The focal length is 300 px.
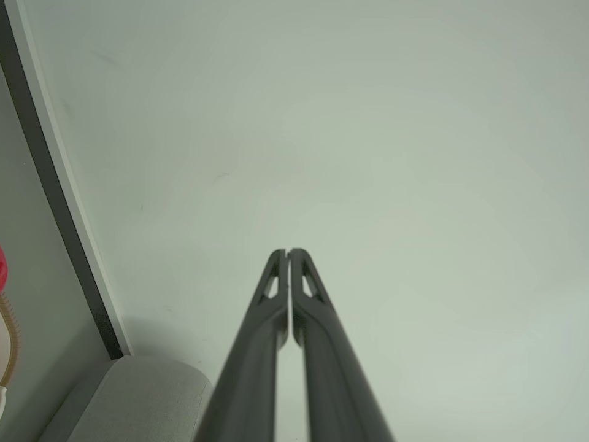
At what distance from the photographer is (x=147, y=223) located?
64.4 centimetres

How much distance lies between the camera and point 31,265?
0.564 metres

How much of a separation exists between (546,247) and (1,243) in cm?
111.6

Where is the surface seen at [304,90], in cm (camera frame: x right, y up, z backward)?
(1.7, 22.9, -53.7)

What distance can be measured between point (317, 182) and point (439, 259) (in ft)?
1.138

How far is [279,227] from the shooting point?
655 mm

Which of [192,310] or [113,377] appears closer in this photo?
[113,377]

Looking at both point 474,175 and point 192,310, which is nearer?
point 474,175

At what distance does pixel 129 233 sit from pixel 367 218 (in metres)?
0.529

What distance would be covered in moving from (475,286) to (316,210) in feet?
1.459

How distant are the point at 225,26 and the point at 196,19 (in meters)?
0.048

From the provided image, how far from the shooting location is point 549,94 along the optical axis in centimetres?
54.8

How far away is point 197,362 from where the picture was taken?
2.765ft

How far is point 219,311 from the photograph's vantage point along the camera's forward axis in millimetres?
758

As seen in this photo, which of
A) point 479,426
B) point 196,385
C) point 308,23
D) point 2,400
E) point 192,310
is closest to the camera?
point 2,400

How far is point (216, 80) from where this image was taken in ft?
1.725

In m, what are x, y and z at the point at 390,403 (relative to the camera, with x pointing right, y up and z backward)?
(0.307, -0.583, -0.933)

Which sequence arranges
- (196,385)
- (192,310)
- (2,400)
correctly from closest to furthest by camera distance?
(2,400) → (196,385) → (192,310)

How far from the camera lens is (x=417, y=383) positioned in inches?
35.13

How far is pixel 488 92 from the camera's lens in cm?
54.6

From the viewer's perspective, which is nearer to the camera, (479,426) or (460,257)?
(460,257)

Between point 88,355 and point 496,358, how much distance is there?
1.122 metres

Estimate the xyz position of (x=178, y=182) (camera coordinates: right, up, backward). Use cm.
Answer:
(-23.7, 7.9, -60.4)
